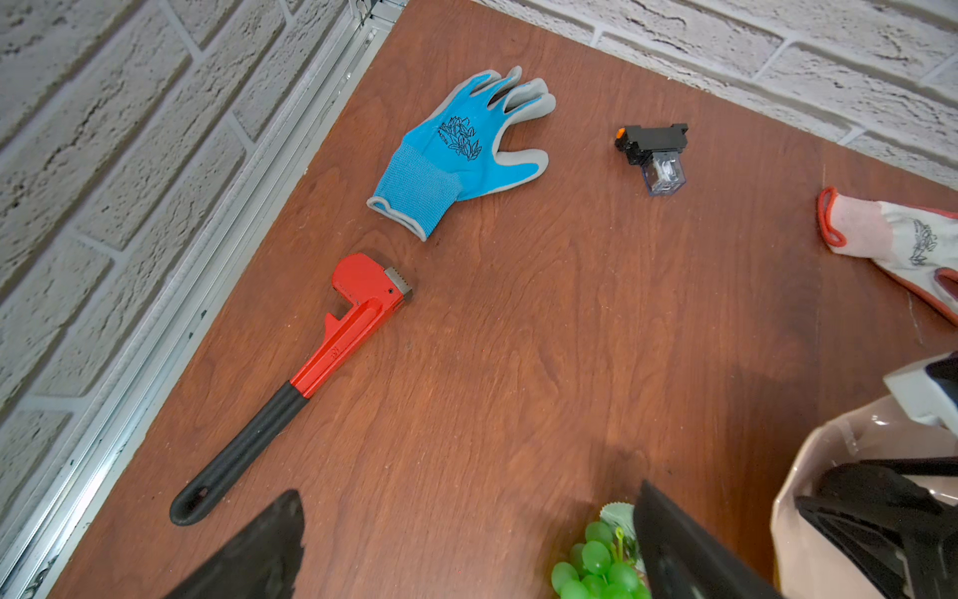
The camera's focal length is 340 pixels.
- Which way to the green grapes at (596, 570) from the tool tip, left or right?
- right
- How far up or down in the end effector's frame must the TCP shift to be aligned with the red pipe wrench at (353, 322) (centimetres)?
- down 4.6 centimetres
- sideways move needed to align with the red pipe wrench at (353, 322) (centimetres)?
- left 9.8 centimetres
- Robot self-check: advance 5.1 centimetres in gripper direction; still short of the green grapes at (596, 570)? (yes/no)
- yes
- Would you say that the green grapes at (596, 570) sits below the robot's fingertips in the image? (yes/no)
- yes
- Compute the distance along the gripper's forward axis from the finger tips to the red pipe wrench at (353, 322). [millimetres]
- 177 millimetres
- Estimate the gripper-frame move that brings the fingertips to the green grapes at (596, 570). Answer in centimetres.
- right 8.4 centimetres, down 16.3 centimetres, forward 6.4 centimetres
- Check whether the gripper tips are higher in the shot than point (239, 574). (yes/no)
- yes
